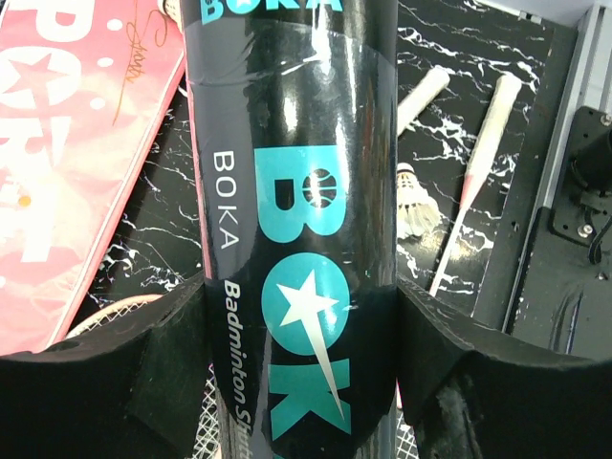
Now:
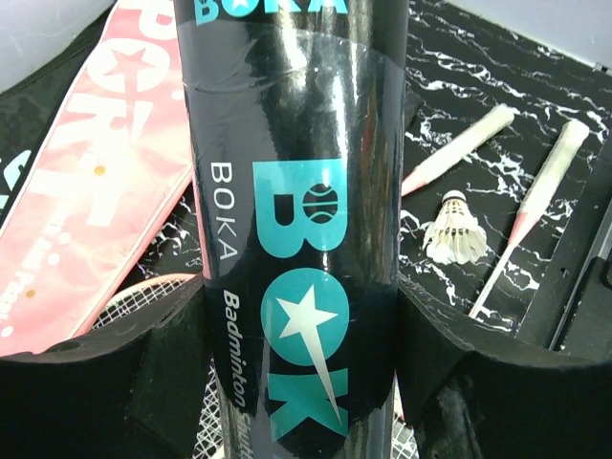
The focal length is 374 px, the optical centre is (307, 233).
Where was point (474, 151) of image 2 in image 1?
[416, 119]
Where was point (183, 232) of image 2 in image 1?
[131, 252]
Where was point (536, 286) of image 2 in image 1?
[491, 245]
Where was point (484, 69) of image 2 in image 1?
[414, 31]
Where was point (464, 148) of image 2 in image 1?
[406, 117]
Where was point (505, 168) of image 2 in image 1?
[448, 132]
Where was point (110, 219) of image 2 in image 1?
[47, 252]
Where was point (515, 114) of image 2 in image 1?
[451, 74]
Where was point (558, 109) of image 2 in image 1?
[491, 63]
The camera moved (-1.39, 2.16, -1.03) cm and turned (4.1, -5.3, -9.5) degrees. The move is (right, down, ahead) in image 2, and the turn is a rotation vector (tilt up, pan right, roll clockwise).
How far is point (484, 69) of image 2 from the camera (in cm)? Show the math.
Same point in image 1: (414, 31)
Lens distortion: small
With the camera's turn undone = (414, 31) rotated by (-4.1, 5.3, 9.5) degrees = (478, 81)
Disparity in y = 81 - 69 = 12 px
Pixels from centre = 81 - 233 = -152 px
Depth = (focal length * move down - pixels from centre * move ahead) / disparity = (374 * 2.16 - (-152) * (-1.03)) / 12 = (807.84 - 156.56) / 12 = 651.28 / 12 = 54.3 cm
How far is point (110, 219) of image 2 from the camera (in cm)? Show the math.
Same point in image 1: (47, 252)
Lens distortion: small
With the camera's turn undone = (47, 252) rotated by (-4.1, 5.3, 9.5) degrees = (93, 239)
Disparity in y = 239 - 219 = 20 px
Pixels from centre = 239 - 233 = 6 px
Depth = (focal length * move down - pixels from centre * move ahead) / disparity = (374 * 2.16 - 6 * (-1.03)) / 20 = (807.84 - (-6.18)) / 20 = 814.02 / 20 = 40.7 cm
